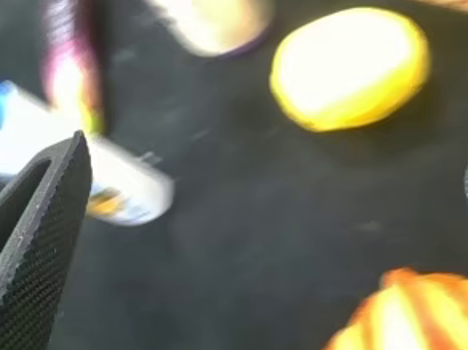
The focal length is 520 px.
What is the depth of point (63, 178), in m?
0.11
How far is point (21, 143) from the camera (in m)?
0.24
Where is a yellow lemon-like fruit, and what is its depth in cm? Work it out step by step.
Pixel: (350, 64)
Endpoints: (331, 14), (368, 123)
Span in pixels = √((368 - 331)² + (123 - 14)²) = 115 px
True span ≈ 6.4 cm
Distance from the camera = focal length · true span / span in pixels = 520 · 6.4 / 115 = 28.9 cm
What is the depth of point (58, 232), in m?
0.10
